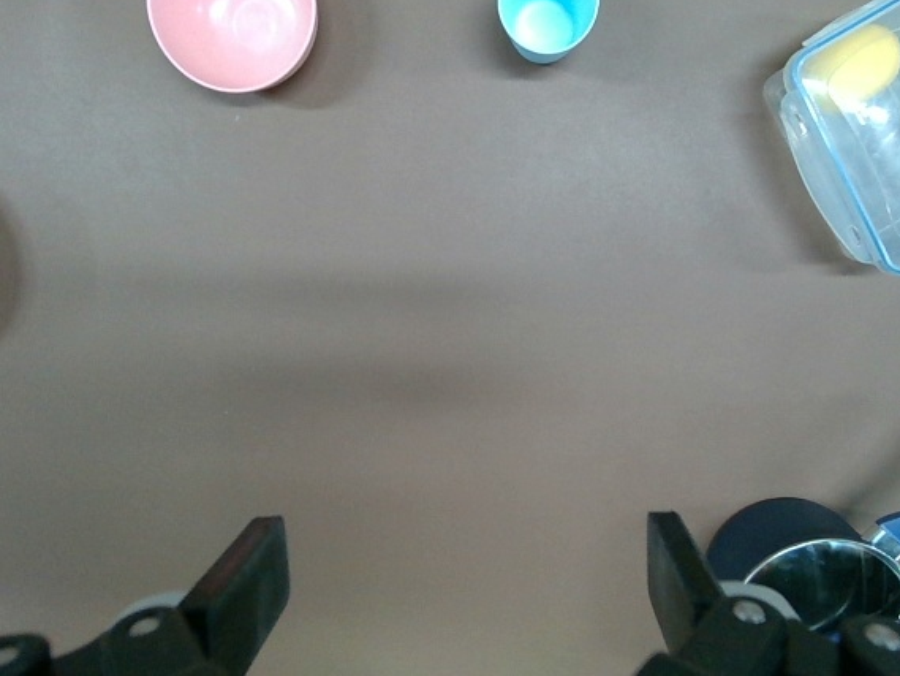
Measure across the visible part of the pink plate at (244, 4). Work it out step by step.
Real size ≈ 13.2 cm
Edges: (147, 4), (315, 4)
Size in pixels = 315 − 147 = 168 px
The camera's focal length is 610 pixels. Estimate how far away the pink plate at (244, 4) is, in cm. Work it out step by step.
Depth = focal length × real size / size in pixels = 610 × 13.2 / 168 = 47.9 cm
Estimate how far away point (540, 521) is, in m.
0.60
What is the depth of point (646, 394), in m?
0.58
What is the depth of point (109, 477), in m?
0.60
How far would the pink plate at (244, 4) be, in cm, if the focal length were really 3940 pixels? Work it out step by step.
Depth = focal length × real size / size in pixels = 3940 × 13.2 / 168 = 309.6 cm
